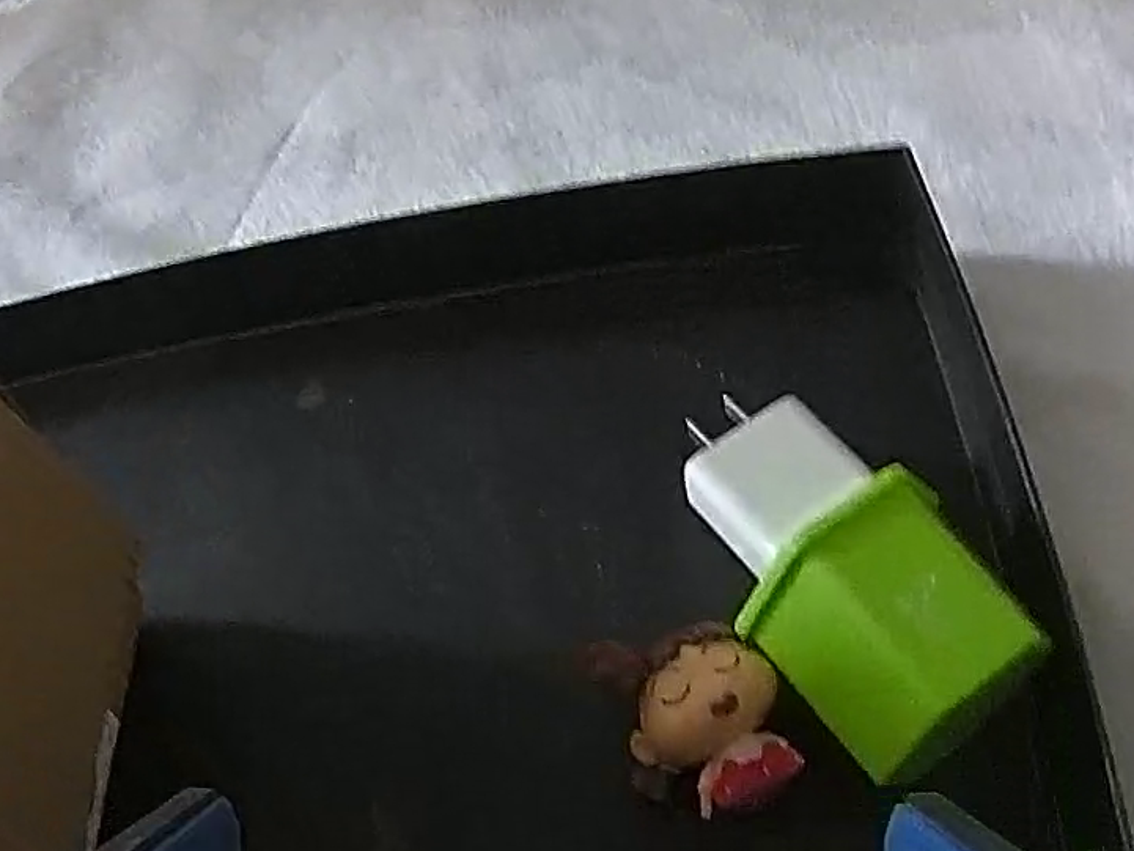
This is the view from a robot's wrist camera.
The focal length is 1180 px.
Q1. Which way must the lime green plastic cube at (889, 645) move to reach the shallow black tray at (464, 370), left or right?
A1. left

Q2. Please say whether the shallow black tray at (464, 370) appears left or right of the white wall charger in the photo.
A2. left

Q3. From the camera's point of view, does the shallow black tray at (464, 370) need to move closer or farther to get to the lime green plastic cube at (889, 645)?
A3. closer

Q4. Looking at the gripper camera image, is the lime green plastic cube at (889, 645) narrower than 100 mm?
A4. Yes

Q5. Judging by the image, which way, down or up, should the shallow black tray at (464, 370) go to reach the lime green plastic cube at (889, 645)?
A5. down

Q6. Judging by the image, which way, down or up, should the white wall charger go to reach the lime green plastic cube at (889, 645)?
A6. down

